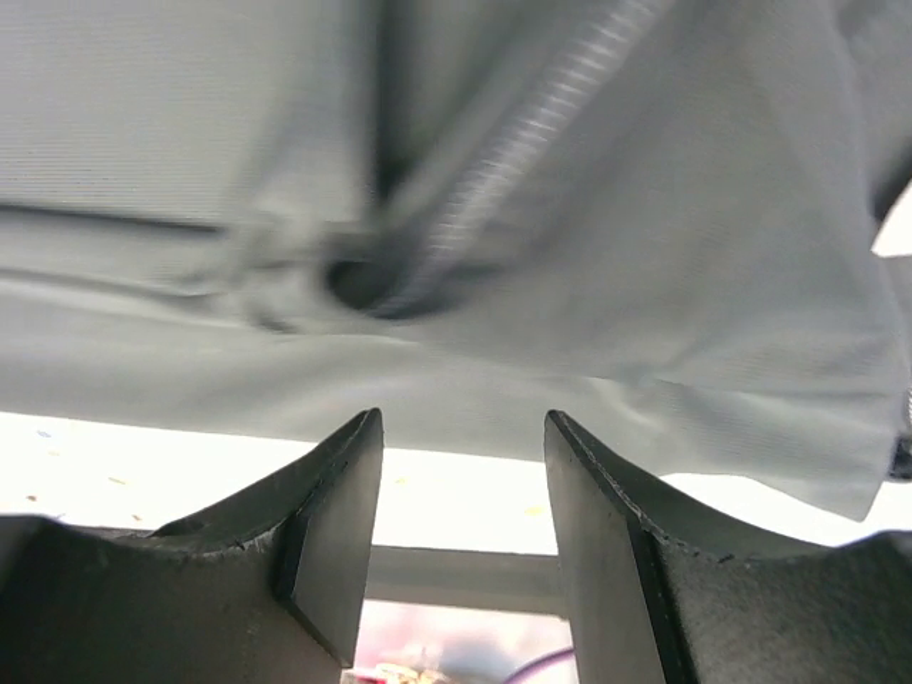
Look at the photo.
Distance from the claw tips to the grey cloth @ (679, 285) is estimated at 0.068 metres.
